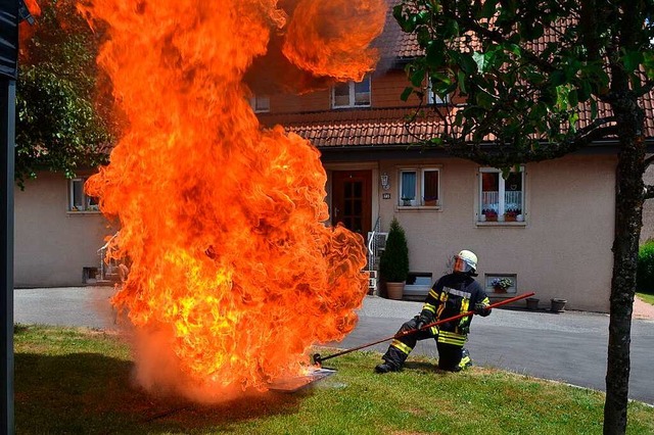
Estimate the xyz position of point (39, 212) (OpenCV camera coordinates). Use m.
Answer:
(-9.10, -0.15, 19.97)

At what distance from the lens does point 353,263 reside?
7848mm

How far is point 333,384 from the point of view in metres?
7.08

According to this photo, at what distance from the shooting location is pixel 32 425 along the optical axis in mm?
5414

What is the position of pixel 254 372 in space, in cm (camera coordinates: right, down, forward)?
(-72, 156, 634)

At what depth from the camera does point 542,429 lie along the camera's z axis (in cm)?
585

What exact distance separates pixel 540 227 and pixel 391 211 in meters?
3.86

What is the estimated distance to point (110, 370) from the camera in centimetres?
766

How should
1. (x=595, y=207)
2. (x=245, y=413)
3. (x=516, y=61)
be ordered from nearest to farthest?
(x=516, y=61) < (x=245, y=413) < (x=595, y=207)

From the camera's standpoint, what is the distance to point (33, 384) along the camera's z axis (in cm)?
691

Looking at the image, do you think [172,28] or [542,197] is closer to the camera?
[172,28]

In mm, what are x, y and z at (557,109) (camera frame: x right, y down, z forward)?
(1596, -747, 4371)

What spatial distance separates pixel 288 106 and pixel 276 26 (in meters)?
11.6

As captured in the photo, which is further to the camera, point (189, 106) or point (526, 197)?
point (526, 197)

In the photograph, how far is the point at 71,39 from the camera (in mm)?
8469

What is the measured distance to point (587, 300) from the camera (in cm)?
1566

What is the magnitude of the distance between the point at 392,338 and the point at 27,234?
1577 cm

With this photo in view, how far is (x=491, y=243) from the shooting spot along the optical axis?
645 inches

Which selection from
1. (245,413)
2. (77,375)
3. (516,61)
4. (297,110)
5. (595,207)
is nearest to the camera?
(516,61)

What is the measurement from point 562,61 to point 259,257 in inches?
150

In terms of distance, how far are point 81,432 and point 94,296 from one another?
11720 mm

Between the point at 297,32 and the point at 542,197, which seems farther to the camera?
the point at 542,197

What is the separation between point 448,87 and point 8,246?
108 inches
